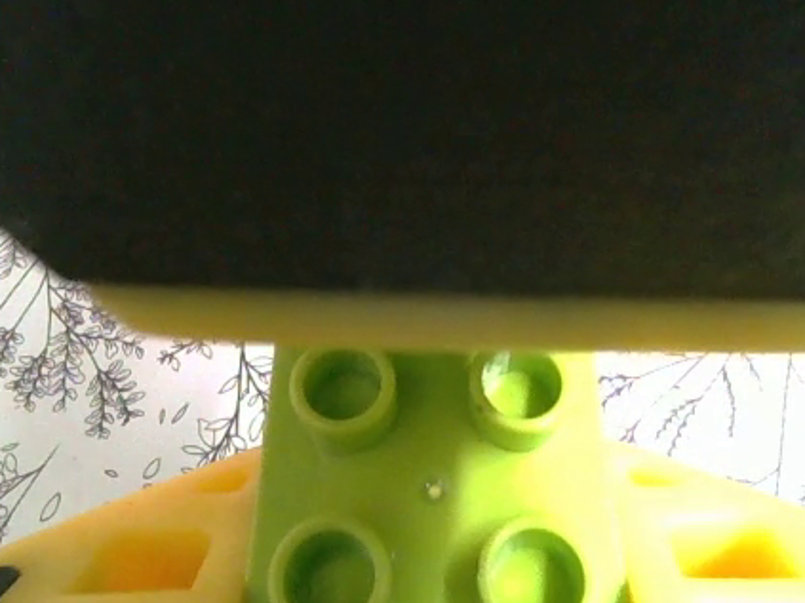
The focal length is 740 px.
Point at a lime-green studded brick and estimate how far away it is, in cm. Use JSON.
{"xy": [436, 527], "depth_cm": 6.1}
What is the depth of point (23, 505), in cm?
17.0
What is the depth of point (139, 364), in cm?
19.0
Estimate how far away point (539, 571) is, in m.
0.061
